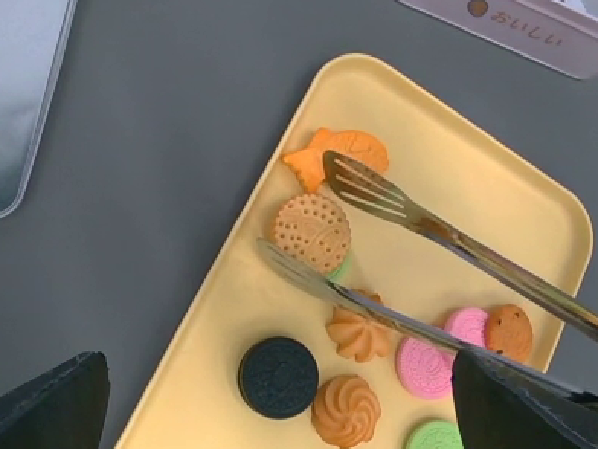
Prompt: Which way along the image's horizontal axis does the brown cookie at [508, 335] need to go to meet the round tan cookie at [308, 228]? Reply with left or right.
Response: Left.

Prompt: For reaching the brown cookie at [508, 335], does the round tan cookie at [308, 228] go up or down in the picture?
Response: Down.

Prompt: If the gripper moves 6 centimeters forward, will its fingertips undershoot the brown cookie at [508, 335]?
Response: Yes.

